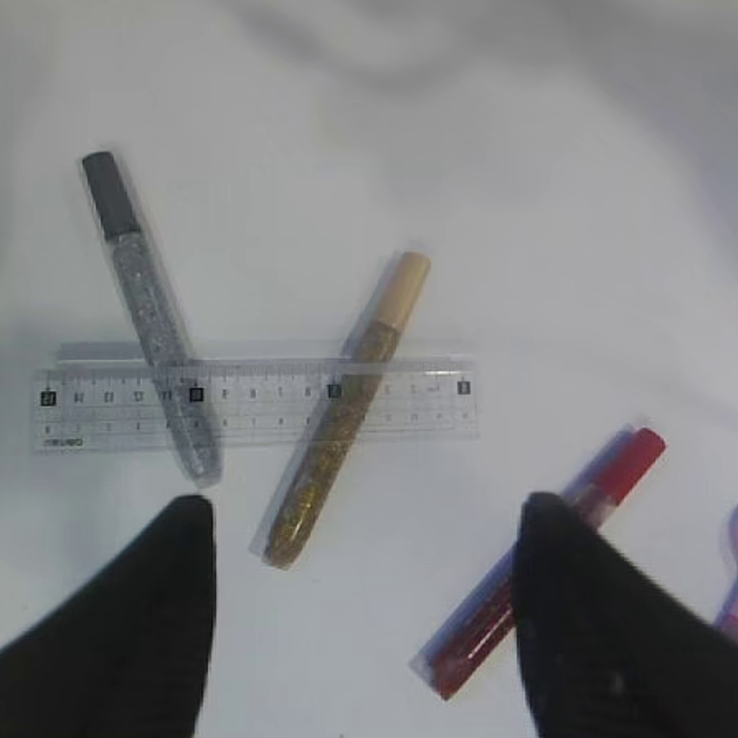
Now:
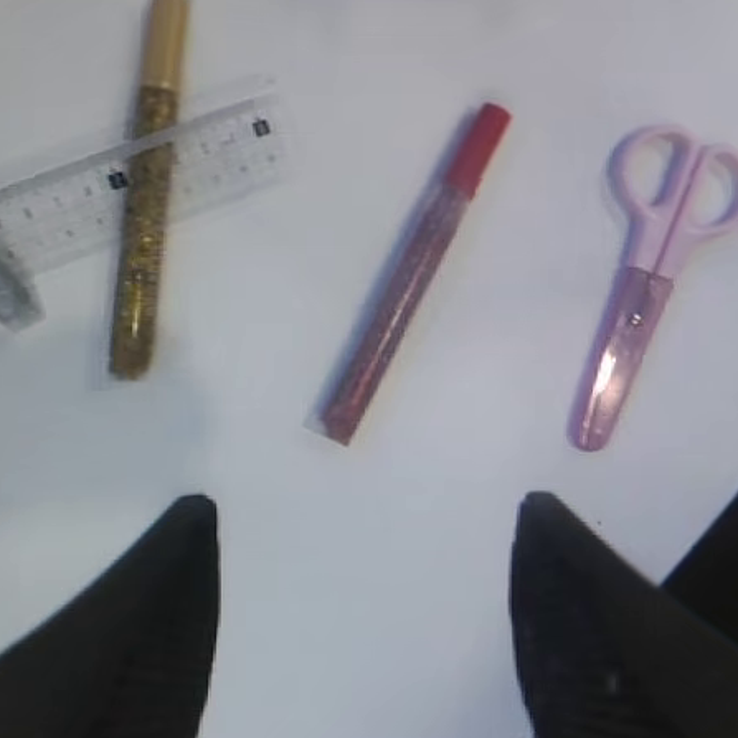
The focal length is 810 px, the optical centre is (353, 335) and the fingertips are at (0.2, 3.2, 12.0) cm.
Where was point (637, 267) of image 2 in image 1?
out of view
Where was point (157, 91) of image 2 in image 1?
[386, 328]
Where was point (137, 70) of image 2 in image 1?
[371, 304]
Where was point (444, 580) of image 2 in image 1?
out of view
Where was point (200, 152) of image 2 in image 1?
[408, 390]
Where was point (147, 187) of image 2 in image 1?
[355, 404]
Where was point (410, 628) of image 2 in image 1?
out of view
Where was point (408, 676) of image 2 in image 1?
out of view
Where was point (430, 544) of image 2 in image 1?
out of view
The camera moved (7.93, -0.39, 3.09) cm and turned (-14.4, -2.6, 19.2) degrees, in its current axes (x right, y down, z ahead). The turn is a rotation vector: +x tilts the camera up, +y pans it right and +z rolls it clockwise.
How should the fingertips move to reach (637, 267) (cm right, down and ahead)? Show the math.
In image 1: out of view, so can't triangulate
Estimated depth ~ 29.6 cm
Right of the camera = (x - centre x) * depth / focal length = (637 - 353) * 29.6 / 810 = 10.4 cm
Down from the camera = (y - centre y) * depth / focal length = (267 - 335) * 29.6 / 810 = -2.5 cm
From the fingertips = (right, down, depth) - fingertips = (10.4, -2.5, 29.6) - (0.2, 3.2, 12.0) = (10.2, -5.7, 17.6) cm
Between the fingers? no
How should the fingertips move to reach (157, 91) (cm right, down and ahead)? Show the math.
In image 1: (386, 328)
Lens distortion: small
Without the rotation = (386, 328) rotated by (14.4, 2.6, -19.2) degrees = (385, 106)
Disparity in x = 385 - 157 = 228 px
Pixels from centre = 385 - 353 = 32 px
Depth = (focal length * move right - pixels from centre * move ahead) / disparity = (810 * 7.93 - 32 * 3.09) / 228 = (6423.3 - 98.88) / 228 = 6324.42 / 228 = 27.7 cm
Right of the camera = (x - centre x) * depth / focal length = (157 - 353) * 27.7 / 810 = -6.7 cm
Down from the camera = (y - centre y) * depth / focal length = (91 - 335) * 27.7 / 810 = -8.3 cm
From the fingertips = (right, down, depth) - fingertips = (-6.7, -8.3, 27.7) - (0.2, 3.2, 12.0) = (-6.9, -11.5, 15.7) cm
Between the fingers? no
